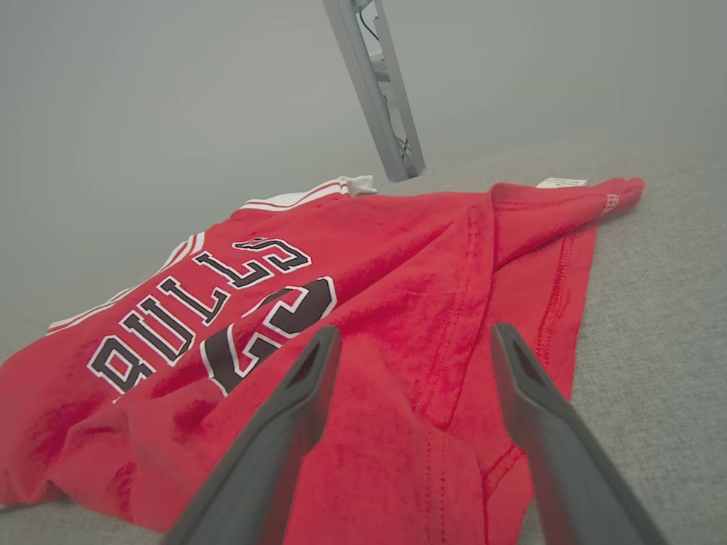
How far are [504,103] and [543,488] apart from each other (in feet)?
2.04

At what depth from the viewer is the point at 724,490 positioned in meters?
0.10

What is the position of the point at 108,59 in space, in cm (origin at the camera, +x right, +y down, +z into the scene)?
(-36.0, -30.2, 58.7)

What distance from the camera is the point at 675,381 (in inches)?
5.03

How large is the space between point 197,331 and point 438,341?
6.08 inches

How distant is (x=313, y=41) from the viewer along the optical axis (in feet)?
1.82

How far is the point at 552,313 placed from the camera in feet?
0.55

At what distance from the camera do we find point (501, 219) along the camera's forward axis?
0.22m

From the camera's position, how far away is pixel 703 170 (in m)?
0.22

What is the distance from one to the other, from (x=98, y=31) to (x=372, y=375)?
65.9 cm

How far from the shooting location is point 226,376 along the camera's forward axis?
8.28 inches

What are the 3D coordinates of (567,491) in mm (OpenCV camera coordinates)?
(33, 36, 55)

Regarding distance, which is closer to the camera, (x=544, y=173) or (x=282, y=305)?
(x=282, y=305)

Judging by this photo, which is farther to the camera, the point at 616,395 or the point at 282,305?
the point at 282,305

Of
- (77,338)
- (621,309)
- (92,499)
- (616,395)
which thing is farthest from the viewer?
(77,338)

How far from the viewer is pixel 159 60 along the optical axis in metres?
0.58

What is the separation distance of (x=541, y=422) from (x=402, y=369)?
0.11 m
